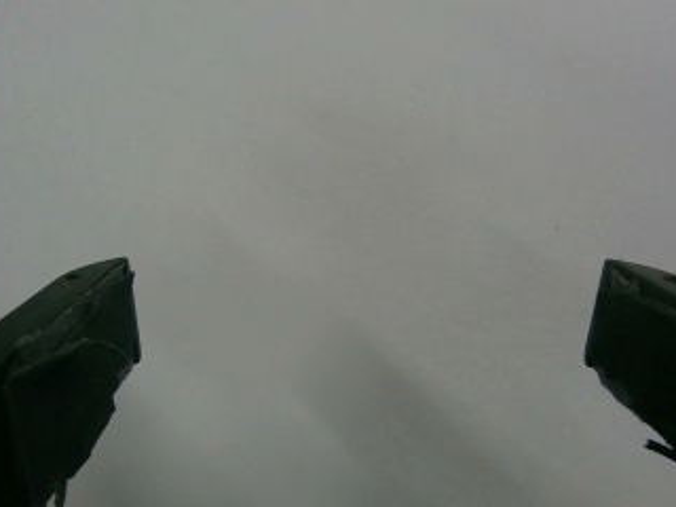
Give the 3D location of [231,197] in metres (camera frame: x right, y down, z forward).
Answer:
(-0.041, -0.021, 0.175)

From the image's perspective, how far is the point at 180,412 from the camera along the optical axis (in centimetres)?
14.0

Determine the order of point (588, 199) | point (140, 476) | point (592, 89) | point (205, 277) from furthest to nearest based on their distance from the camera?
point (592, 89) > point (588, 199) > point (205, 277) > point (140, 476)

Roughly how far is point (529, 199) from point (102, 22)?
211 mm

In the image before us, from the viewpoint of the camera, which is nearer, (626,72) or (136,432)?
(136,432)

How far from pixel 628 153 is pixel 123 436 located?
214mm

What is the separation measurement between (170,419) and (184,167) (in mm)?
95

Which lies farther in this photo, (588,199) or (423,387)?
(588,199)

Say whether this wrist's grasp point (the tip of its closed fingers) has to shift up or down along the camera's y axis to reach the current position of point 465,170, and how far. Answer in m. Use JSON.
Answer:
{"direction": "up", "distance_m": 0.039}

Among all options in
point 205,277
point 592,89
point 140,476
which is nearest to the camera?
point 140,476

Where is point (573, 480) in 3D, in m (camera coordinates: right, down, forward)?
(0.069, 0.067, 0.137)

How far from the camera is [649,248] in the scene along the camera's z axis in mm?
172

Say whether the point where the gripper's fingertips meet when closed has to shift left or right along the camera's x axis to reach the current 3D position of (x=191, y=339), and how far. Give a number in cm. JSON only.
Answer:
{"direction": "left", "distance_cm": 5.2}

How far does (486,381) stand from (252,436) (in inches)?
2.97

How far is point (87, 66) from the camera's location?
202 mm

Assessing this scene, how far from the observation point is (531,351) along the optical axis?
153mm

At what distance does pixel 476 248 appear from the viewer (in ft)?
0.56

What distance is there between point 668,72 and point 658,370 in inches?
7.81

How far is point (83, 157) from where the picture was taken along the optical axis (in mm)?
180

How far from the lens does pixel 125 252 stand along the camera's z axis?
163 millimetres

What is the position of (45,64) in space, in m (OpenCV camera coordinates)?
(-0.134, -0.087, 0.202)

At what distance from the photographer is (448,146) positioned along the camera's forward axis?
189mm

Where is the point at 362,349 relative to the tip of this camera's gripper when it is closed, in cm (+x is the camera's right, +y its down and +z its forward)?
(0.4, 2.5, 3.8)

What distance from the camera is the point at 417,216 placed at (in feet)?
0.57

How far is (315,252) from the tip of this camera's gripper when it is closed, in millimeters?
55

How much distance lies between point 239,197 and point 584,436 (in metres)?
0.14
